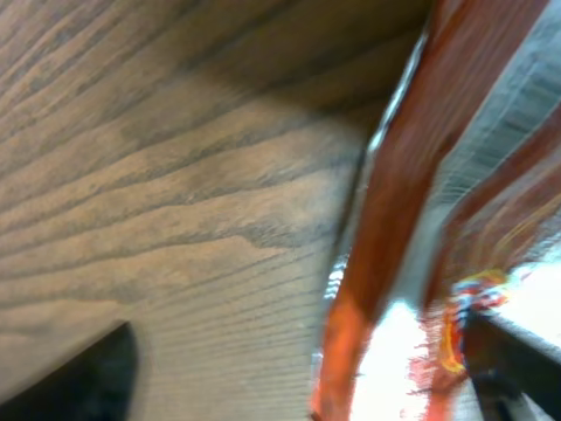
Tell me how far into the scene the spot at pixel 359,167 sits, measured from the camera.
=> 10.1 cm.
Tell me how far into the scene the spot at pixel 341,48 sits, measured from the camera.
=> 8.9 cm.
Tell me how far into the scene the spot at pixel 494,124 sits, measured from the camera.
=> 8.4 cm.
